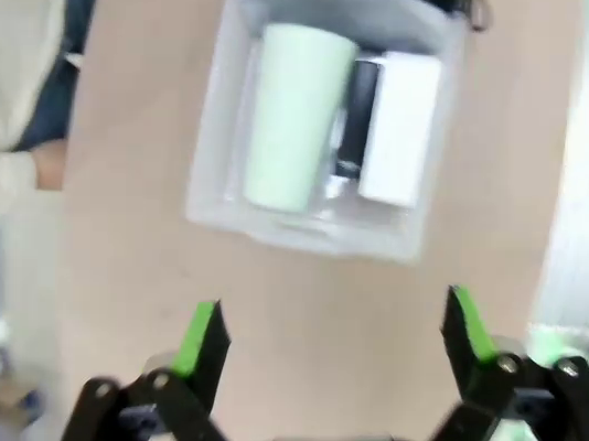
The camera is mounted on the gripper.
Determine whether the cup located at 292,117 is wider than 4cm. Reply YES or NO. Answer: YES
I'd like the distance from the camera to the black stapler located at 360,117. Tell me briefly. Answer: 35.5cm from the camera.
wondering how long the cup located at 292,117 is
Tell me briefly. Answer: Around 16.9cm long.
How far is the cup located at 292,117 to the box located at 402,129? Tell me briefly. Answer: Approximately 9.6cm.
